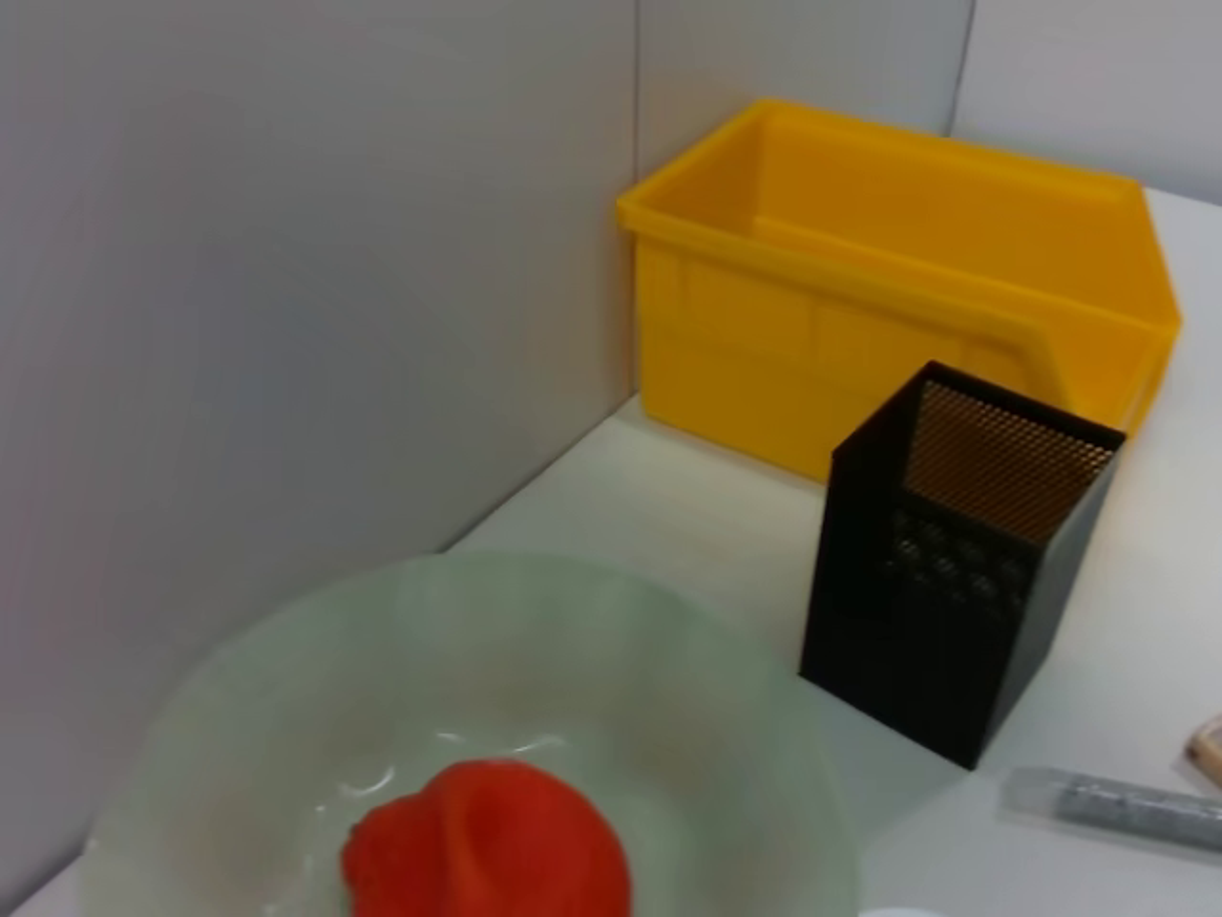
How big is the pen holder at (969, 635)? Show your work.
Actual size: about 12.8 cm
Edges: (877, 719), (1003, 389)
Apparent size = sqrt((1003 - 877)^2 + (719 - 389)^2) = 353 px
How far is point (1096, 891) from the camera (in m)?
0.379
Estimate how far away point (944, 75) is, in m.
0.799
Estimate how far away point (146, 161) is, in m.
0.309
